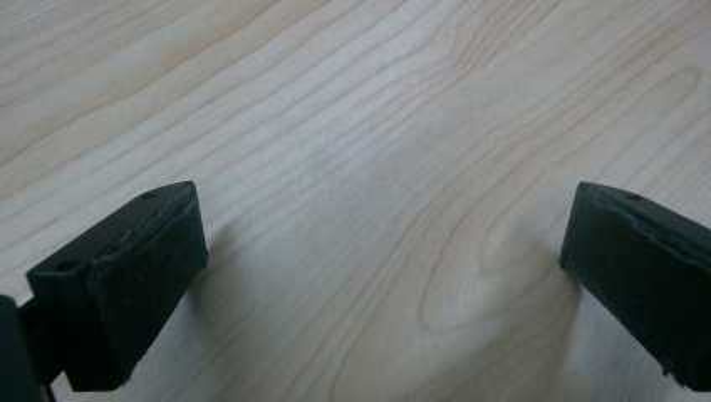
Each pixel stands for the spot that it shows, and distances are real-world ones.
point-to-point distance pixel (627, 52)–pixel (369, 19): 9.1 centimetres
Euclidean distance pixel (676, 188) to pixel (399, 220): 8.2 centimetres
pixel (376, 111) depth: 11.5 centimetres
est. distance pixel (376, 111) to pixel (658, 41): 10.5 centimetres
pixel (399, 220) depth (from camera): 10.1 centimetres
camera proximity pixel (349, 263) vs pixel (627, 52): Pixel (349, 263)
measured depth of pixel (369, 19): 13.0 centimetres
